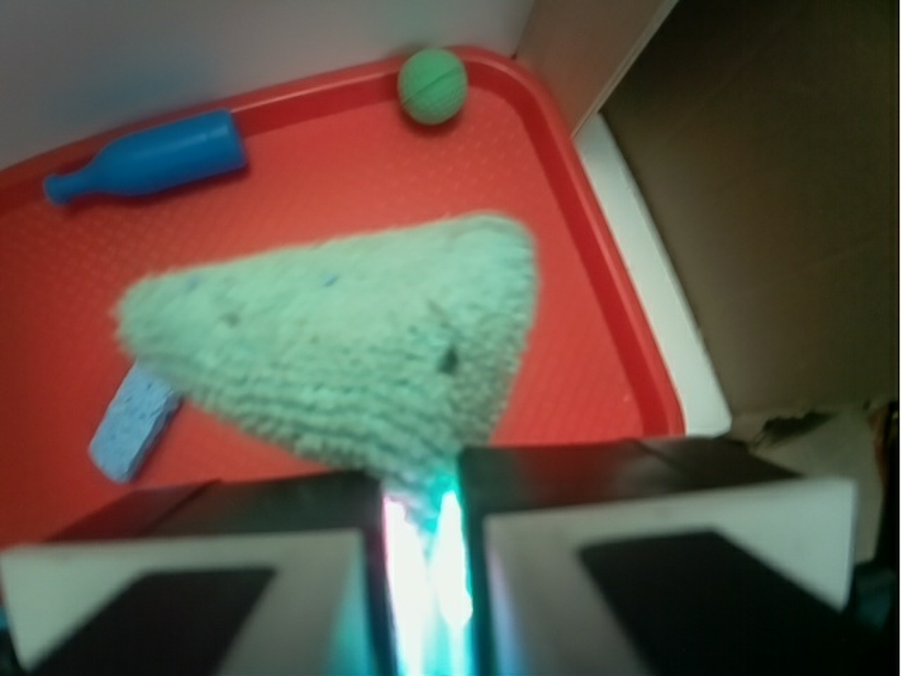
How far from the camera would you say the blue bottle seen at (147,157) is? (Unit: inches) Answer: Maybe 10.0 inches.
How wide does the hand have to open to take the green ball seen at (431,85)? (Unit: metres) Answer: 0.043 metres
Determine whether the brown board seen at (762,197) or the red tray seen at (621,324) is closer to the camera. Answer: That would be the brown board.
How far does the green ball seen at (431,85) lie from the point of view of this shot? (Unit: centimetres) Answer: Roughly 27.9 centimetres from the viewpoint.
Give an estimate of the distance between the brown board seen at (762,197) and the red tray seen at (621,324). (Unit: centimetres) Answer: It's about 10.4 centimetres.
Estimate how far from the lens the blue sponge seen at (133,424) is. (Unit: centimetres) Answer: It's roughly 23.7 centimetres from the lens.
